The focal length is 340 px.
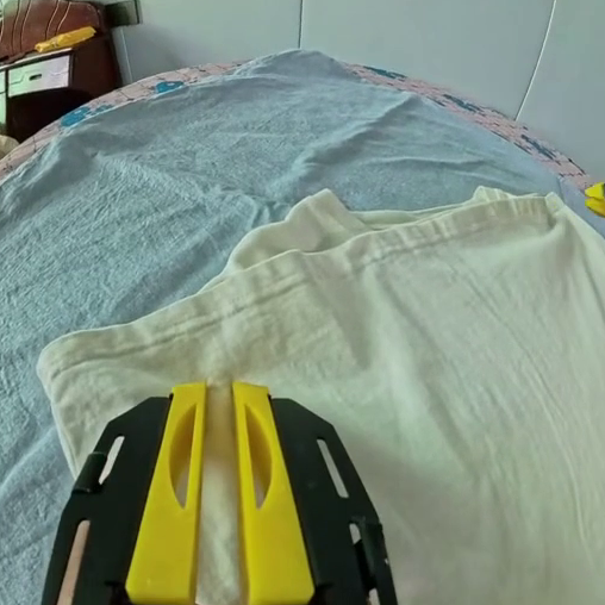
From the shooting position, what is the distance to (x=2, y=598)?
0.312ft

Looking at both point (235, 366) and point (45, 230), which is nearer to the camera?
point (235, 366)

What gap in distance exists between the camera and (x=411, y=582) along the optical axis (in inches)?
6.12

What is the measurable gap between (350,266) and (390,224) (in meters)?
0.103

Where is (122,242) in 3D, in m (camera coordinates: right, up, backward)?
(-0.173, 0.068, -0.306)

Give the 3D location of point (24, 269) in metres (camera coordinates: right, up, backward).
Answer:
(-0.277, 0.053, -0.271)

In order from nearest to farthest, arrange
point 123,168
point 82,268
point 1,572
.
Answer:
point 1,572, point 82,268, point 123,168

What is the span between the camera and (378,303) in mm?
285

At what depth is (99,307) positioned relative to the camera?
0.822 ft

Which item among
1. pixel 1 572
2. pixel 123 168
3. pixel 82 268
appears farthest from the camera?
pixel 123 168

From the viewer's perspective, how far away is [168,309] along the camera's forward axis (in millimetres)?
245

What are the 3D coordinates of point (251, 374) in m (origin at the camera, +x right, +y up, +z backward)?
(-0.034, -0.048, -0.221)

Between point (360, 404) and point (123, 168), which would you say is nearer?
point (360, 404)

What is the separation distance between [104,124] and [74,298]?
1.120ft

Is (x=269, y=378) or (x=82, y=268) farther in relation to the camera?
(x=82, y=268)

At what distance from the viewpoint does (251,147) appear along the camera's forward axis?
0.454 metres

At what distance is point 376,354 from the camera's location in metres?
0.252

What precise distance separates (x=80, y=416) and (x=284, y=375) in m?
0.139

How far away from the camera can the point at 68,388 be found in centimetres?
17.7

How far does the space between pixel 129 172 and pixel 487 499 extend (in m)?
0.492

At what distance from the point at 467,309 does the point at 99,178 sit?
17.47 inches

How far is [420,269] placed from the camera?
0.324m

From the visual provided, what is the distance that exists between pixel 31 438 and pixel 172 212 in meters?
0.261
